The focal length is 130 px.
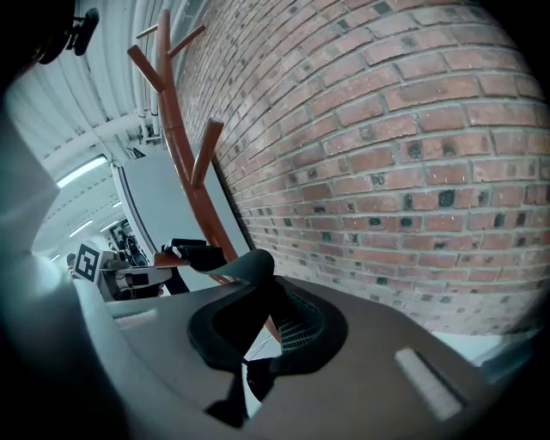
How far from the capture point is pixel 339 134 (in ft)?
0.907

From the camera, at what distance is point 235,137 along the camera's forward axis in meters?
0.557

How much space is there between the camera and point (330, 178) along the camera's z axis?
35.2 cm

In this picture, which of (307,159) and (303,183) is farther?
(303,183)

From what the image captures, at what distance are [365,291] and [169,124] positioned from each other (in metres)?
0.741

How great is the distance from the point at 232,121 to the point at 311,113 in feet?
1.355

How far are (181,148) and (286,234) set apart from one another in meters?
0.540

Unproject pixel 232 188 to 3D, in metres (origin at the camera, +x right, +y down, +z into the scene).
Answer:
(-0.279, -0.179, 0.800)

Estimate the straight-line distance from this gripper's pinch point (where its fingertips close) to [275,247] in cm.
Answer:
66.2

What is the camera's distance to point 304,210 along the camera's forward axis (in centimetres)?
47.5

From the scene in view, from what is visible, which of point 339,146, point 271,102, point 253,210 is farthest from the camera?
point 253,210

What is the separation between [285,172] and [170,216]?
23.96 inches

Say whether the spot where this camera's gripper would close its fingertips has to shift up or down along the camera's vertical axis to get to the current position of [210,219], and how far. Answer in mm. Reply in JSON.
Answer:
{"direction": "up", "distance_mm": 48}

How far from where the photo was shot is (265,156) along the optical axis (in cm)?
48.4

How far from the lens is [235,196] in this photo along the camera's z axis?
32.06 inches

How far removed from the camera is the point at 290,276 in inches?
31.03

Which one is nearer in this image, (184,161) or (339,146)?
(184,161)

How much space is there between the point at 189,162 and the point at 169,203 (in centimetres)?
58.9

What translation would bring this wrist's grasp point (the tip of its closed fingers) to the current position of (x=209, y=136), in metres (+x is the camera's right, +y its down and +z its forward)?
(-0.062, -0.137, 0.007)

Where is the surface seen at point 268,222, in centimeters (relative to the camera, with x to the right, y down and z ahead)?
(-3.8, 3.1, 68.4)

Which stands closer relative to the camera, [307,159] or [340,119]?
[340,119]

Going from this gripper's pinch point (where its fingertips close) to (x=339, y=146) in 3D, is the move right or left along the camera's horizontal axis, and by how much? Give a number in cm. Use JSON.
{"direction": "right", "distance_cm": 17.1}

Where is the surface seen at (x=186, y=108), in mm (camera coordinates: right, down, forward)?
(-785, -953, 807)

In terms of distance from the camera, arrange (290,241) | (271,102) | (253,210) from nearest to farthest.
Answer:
(271,102), (290,241), (253,210)

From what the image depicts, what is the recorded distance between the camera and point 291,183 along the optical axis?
0.461m

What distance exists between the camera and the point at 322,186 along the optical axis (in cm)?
38.1

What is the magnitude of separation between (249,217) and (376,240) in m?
0.680
